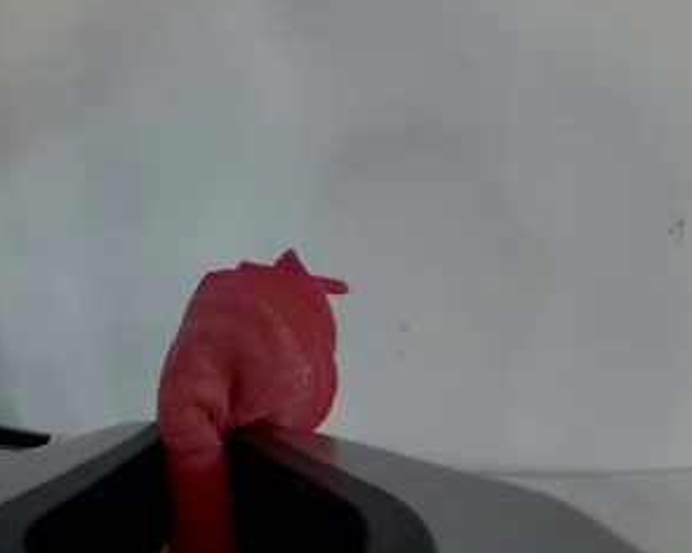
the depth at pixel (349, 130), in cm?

33.0 cm

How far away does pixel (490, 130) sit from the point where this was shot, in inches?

11.6 in

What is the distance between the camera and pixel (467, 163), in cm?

30.8 cm

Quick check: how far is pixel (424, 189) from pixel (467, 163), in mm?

42 mm

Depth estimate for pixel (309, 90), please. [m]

0.331 m

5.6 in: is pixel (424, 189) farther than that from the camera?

yes

